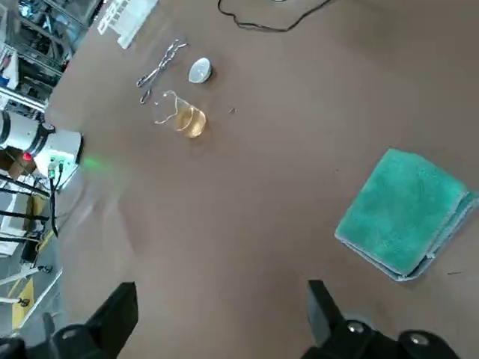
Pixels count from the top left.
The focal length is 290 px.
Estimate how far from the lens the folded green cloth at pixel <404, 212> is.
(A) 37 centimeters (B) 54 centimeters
A
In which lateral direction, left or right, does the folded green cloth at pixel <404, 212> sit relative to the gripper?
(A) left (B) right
B
